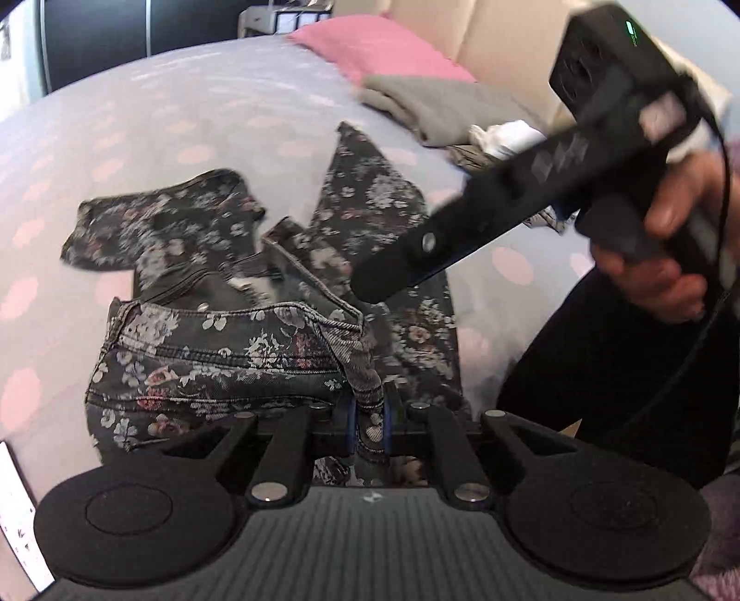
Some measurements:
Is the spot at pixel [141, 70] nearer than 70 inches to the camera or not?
Yes

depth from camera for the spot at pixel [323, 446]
Approximately 3.4 inches

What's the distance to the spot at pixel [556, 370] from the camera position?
Approximately 11.3 inches

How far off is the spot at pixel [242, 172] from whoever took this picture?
Approximately 18.0 inches

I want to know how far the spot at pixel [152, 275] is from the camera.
Approximately 11.7 inches

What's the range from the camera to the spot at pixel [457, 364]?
Approximately 13.4 inches

